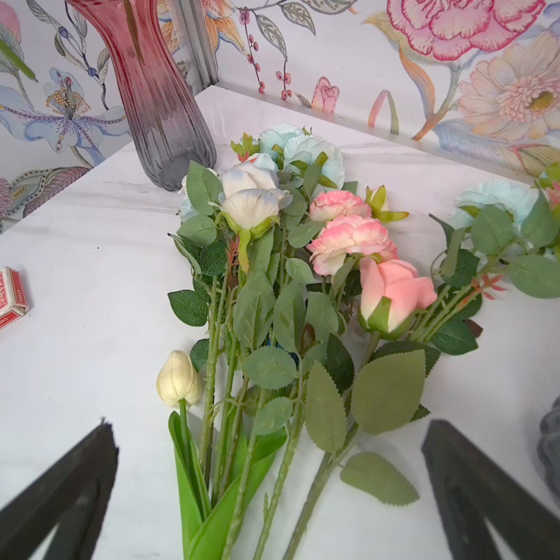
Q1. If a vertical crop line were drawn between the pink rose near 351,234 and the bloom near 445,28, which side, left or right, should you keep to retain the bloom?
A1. right

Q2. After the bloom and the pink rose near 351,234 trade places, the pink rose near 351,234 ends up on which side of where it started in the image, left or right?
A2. right

